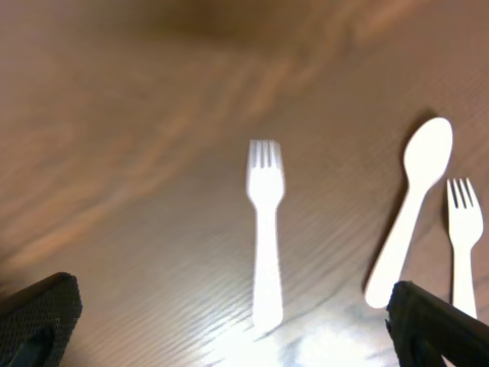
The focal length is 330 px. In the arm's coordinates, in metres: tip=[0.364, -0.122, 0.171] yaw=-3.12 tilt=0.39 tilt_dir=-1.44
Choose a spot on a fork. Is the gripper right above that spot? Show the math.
Fork: pixel (265, 169)
Going straight down, the gripper lands at: (241, 215)
Error right in the image ≈ 0.019 m
Error up in the image ≈ 0.038 m
Image right, in the arm's axes = (cos(yaw), sin(yaw)) = (cos(-3.12), sin(-3.12)) = (-1.000, -0.022)
Image up, in the arm's axes = (-sin(yaw), cos(yaw)) = (0.022, -1.000)
Move = error right × image right + error up × image up = 0.019 × (-1.000, -0.022) + 0.038 × (0.022, -1.000) = (-0.018, -0.038) m
New position = tip + move = (0.364, -0.122) + (-0.018, -0.038) = (0.346, -0.160) m
Length of the move = √((-0.018)² + (-0.038)²) = 0.042 m
Lined up (within 0.02 m)? 0.042 ≥ 0.02, so no
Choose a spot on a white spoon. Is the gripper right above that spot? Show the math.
White spoon: pixel (428, 152)
Going straight down, the gripper lands at: (241, 215)
Error right in the image ≈ 0.147 m
Error up in the image ≈ 0.053 m
Image right, in the arm's axes = (cos(yaw), sin(yaw)) = (cos(-3.12), sin(-3.12)) = (-1.000, -0.022)
Image up, in the arm's axes = (-sin(yaw), cos(yaw)) = (0.022, -1.000)
Move = error right × image right + error up × image up = 0.147 × (-1.000, -0.022) + 0.053 × (0.022, -1.000) = (-0.146, -0.056) m
New position = tip + move = (0.364, -0.122) + (-0.146, -0.056) = (0.218, -0.178) m
Length of the move = √((-0.146)² + (-0.056)²) = 0.156 m
Lined up (within 0.02 m)? 0.156 ≥ 0.02, so no
